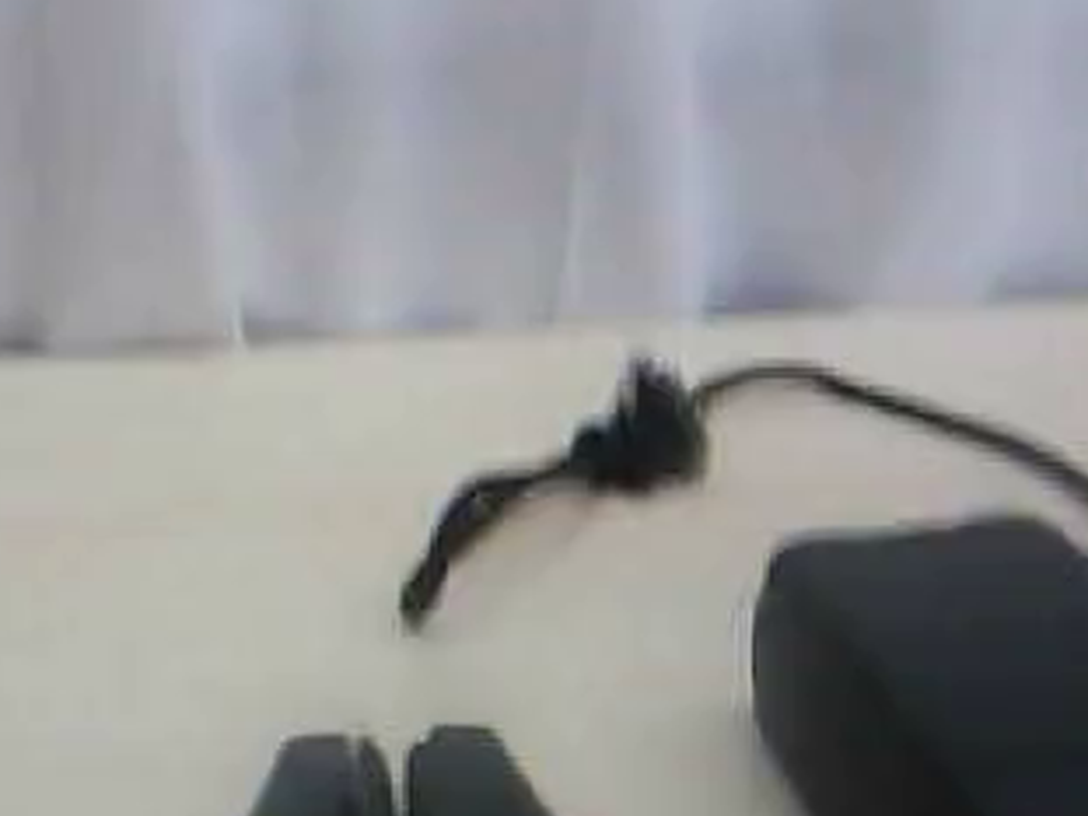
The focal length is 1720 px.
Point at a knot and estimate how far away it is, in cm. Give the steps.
Position in the image: (652, 439)
Opposite edges: (610, 414), (690, 477)
Size in the image = √((690 - 610)² + (477 - 414)²) = 102 px
Physical size ≈ 3.5 cm
Depth = focal length · physical size / size in the image = 1720 · 3.5 / 102 = 59.0 cm
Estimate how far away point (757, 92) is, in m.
0.68
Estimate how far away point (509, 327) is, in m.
0.70
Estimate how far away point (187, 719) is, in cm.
47.1
